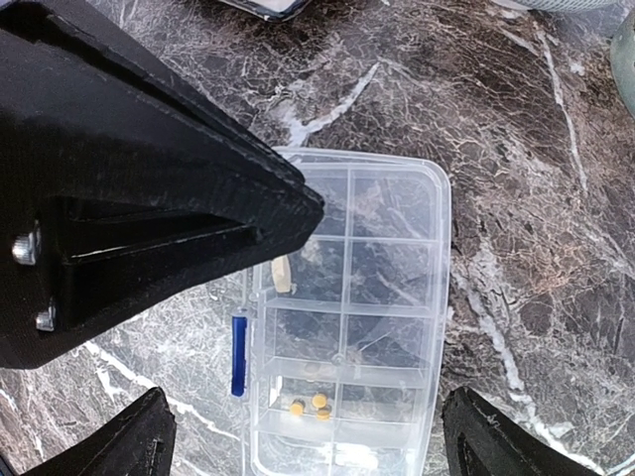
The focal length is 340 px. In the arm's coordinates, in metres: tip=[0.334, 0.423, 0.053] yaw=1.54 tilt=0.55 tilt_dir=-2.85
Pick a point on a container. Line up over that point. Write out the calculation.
Container: pixel (344, 351)
Going straight down, the gripper lands at: (327, 373)
Offset right in the image ~ 0.007 m
Offset up in the image ~ 0.010 m
Image right, in the arm's axes = (cos(yaw), sin(yaw)) = (cos(1.54), sin(1.54)) = (0.031, 1.000)
Image up, in the arm's axes = (-sin(yaw), cos(yaw)) = (-1.000, 0.031)
Move = offset right * image right + offset up * image up = 0.007 * (0.031, 1.000) + 0.010 * (-1.000, 0.031) = (-0.010, 0.007) m
Goal = tip + move = (0.334, 0.423) + (-0.010, 0.007) = (0.324, 0.430) m
Distance to move = sqrt((-0.010)**2 + 0.007**2) = 0.012 m
Lined up before the move (within 0.02 m)? 0.012 < 0.02, so yes
